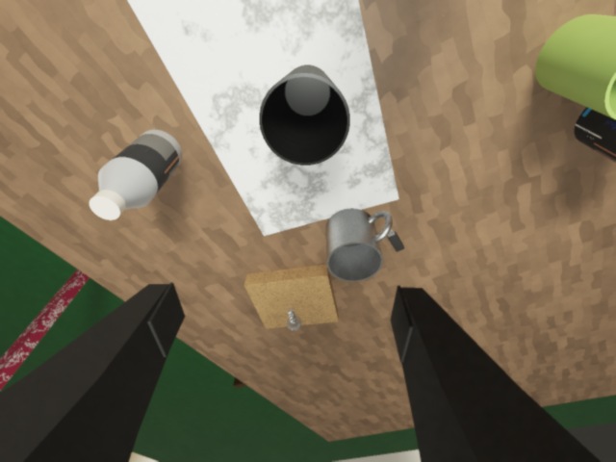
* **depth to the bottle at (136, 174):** 34.0 cm
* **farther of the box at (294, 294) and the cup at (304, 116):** the box
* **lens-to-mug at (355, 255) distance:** 51.6 cm
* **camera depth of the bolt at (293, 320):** 60.0 cm
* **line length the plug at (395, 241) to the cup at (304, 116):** 25.8 cm
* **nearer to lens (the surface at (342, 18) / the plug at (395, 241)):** the surface at (342, 18)
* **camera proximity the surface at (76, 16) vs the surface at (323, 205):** the surface at (76, 16)
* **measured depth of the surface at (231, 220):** 51.2 cm
